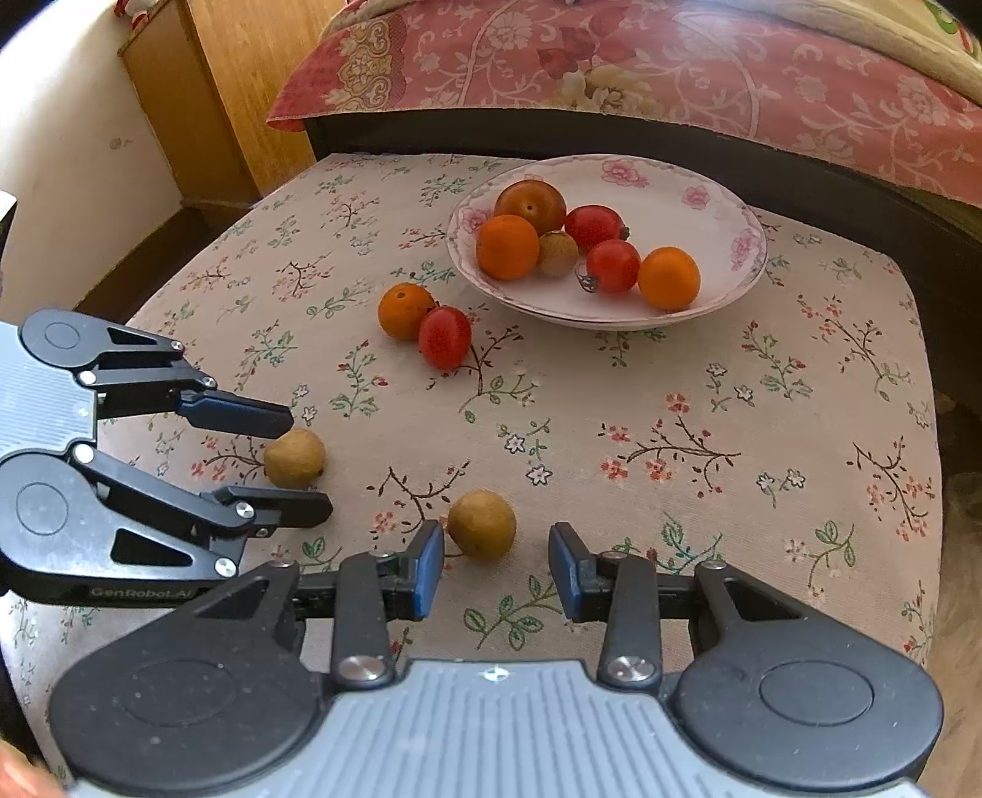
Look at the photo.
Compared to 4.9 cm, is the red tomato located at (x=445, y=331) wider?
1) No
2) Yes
1) No
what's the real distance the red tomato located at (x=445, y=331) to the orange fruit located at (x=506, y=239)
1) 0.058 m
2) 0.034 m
1) 0.058 m
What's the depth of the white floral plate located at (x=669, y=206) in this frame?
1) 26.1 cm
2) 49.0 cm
1) 26.1 cm
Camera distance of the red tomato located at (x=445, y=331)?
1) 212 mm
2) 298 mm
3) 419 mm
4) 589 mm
1) 212 mm
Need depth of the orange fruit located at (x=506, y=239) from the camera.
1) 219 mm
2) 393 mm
1) 219 mm
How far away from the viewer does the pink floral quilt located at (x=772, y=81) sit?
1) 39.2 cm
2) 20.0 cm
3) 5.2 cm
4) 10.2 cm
2) 20.0 cm
